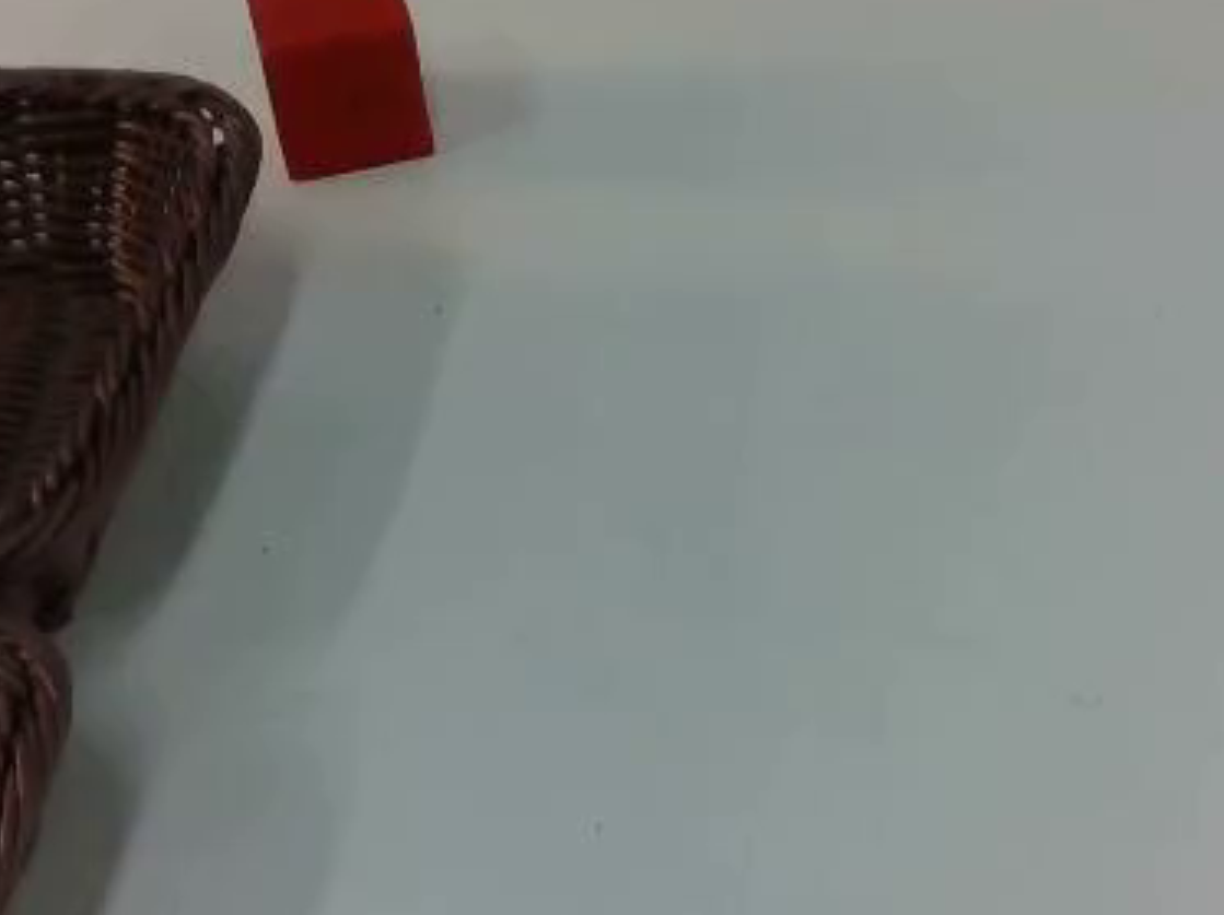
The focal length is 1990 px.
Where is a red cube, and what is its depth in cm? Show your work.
Pixel: (339, 60)
Edges: (265, 78), (419, 47)
Size in the image = √((419 - 265)² + (78 - 47)²) = 157 px
Actual size ≈ 4.9 cm
Distance = focal length · actual size / size in the image = 1990 · 4.9 / 157 = 62.1 cm
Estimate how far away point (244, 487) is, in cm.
56.3
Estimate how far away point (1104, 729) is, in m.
0.487
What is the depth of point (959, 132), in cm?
64.9
